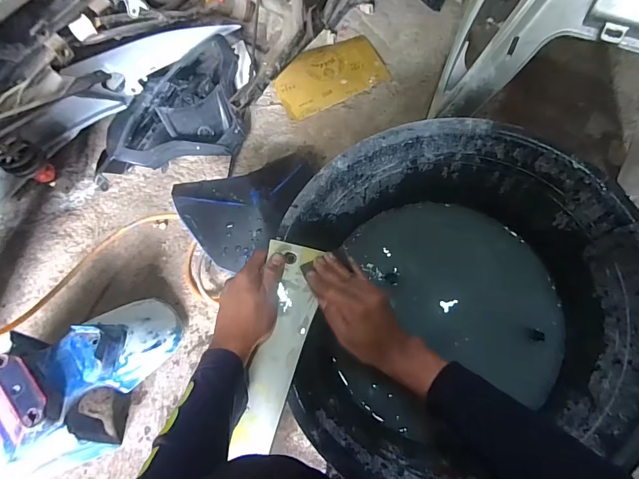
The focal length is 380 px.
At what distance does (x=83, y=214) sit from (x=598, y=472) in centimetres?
86.3

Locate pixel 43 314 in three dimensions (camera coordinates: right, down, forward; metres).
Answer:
(-0.481, 0.132, 0.711)

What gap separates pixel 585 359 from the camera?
508 millimetres

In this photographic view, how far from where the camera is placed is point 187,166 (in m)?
0.78

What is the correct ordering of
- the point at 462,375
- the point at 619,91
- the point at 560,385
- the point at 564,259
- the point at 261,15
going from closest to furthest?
the point at 462,375 → the point at 560,385 → the point at 564,259 → the point at 619,91 → the point at 261,15

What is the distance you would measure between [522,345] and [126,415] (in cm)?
63.5

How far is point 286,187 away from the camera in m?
0.66

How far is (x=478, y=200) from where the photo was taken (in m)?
0.58

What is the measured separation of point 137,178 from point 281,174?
12.27 inches

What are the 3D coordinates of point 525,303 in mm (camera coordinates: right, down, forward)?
(315, 97, 559)

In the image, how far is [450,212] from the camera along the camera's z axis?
612mm

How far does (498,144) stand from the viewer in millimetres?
480

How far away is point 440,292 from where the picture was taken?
58.7cm

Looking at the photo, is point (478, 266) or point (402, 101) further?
point (402, 101)

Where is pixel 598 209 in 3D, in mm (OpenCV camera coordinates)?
(343, -37, 442)

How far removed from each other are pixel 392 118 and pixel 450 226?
0.27 meters

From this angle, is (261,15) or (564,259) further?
(261,15)

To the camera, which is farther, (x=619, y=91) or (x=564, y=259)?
(x=619, y=91)

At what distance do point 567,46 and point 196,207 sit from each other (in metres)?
0.72

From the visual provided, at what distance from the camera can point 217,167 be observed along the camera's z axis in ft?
2.53

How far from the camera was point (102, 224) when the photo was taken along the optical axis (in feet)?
2.49

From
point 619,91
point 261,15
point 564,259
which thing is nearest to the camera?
point 564,259

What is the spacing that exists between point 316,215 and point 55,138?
53.5 cm
